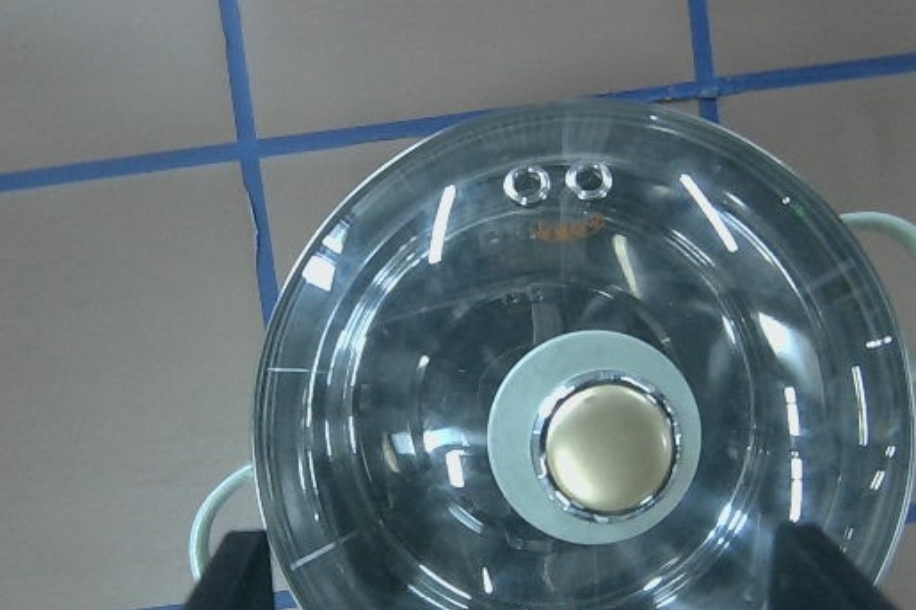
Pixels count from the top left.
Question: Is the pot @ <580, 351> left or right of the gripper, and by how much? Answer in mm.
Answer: right by 25

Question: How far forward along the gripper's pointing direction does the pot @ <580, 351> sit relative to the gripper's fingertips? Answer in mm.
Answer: 112

